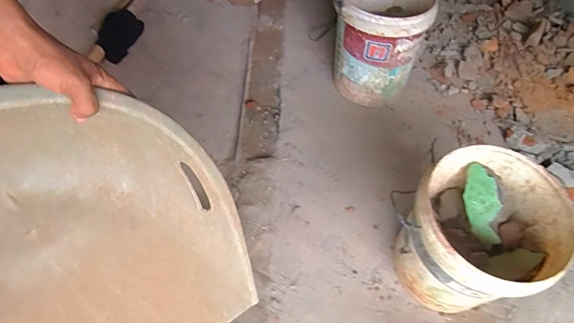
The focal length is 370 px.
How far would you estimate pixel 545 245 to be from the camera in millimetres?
745

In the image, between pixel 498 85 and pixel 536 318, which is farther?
pixel 498 85

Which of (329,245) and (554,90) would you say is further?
(554,90)

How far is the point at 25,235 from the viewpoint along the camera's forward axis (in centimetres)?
51.0

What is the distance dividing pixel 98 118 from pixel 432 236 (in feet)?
1.90

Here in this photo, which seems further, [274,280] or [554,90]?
[554,90]

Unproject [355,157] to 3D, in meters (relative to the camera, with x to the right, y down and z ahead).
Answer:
(0.223, -0.013, 1.167)

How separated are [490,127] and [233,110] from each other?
34.93 inches

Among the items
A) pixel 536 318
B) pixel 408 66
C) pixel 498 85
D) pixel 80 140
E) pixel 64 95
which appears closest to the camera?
pixel 64 95

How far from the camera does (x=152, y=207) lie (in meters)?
0.56

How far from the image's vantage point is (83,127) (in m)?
0.49

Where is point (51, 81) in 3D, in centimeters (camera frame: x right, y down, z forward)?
(-22.8, -7.9, 38.6)

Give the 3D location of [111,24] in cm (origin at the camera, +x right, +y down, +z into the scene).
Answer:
(-67.7, -53.5, 151.0)

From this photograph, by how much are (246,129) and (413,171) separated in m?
0.55

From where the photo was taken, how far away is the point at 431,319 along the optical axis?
0.91 metres

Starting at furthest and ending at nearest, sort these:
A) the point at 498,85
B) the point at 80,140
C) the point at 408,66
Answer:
1. the point at 498,85
2. the point at 408,66
3. the point at 80,140

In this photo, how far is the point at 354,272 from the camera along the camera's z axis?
3.200ft

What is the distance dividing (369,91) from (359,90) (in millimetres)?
33

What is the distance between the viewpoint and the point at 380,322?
2.986 feet

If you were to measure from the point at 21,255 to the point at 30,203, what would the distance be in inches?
2.59

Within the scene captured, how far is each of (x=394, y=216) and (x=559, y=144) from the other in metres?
0.64

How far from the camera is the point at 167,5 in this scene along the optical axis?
1.57 meters

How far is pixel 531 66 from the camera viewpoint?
4.326 feet
